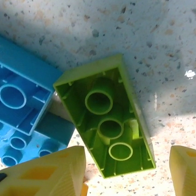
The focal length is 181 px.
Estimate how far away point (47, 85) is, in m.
0.080
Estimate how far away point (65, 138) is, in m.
0.104
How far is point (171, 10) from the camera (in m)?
0.086
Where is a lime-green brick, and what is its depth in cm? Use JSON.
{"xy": [107, 115], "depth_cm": 8.9}
